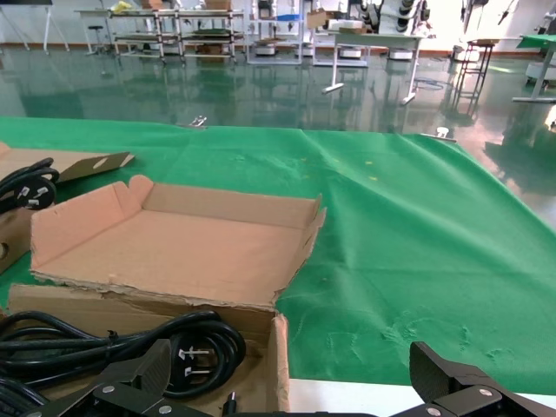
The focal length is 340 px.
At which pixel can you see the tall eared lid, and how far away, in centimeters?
(174,247), 36.4 centimeters

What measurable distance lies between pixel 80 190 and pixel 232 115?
270.0cm

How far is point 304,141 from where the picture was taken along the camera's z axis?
653 mm

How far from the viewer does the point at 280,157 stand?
59.5cm

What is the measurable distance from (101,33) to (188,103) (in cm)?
294.7

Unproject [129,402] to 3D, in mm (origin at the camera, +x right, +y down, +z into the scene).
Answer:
(-42, 53, 93)

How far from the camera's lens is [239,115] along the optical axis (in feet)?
9.99

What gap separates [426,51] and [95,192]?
524.8 centimetres

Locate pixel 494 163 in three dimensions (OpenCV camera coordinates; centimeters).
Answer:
(145.6, -31.3, 228.4)

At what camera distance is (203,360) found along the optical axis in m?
0.25

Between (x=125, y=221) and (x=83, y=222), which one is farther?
(x=125, y=221)

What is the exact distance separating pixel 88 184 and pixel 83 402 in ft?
1.53

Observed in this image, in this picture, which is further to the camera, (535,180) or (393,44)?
(393,44)

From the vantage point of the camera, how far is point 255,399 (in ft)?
0.77

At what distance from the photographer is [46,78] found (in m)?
4.12

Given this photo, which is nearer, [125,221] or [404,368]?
[404,368]

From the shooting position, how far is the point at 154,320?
28.0 cm

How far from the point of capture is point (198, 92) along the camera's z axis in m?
3.59
